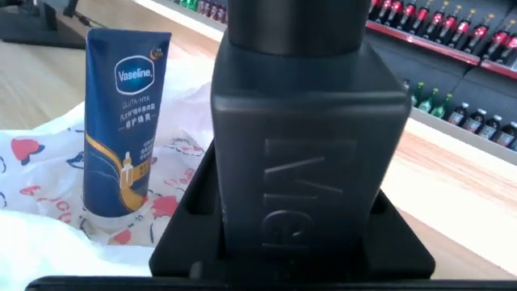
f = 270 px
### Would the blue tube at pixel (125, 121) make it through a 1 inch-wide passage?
No

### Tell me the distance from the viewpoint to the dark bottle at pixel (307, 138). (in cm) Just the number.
5.1

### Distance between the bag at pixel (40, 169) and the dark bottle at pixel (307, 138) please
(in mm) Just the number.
280

